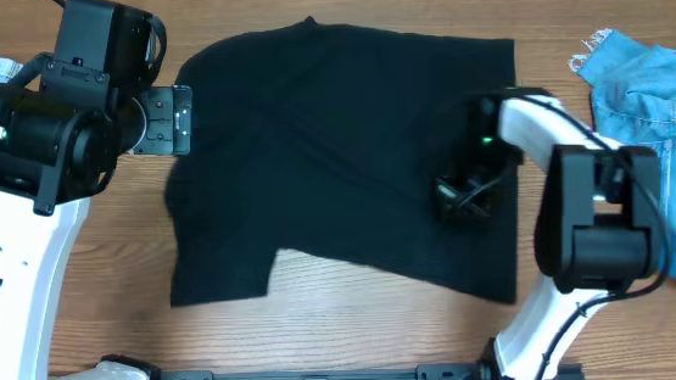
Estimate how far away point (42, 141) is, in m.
0.339
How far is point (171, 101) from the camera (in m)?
0.522
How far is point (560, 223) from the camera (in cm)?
50.4
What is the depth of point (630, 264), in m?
0.502
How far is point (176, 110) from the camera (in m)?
0.543
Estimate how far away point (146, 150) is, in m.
0.527
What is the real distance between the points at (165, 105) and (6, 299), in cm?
23.0
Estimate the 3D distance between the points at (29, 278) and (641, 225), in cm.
51.0
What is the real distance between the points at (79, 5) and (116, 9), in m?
0.025
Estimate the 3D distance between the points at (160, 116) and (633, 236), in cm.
44.7
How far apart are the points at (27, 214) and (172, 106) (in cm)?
20.4
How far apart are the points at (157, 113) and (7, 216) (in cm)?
20.0
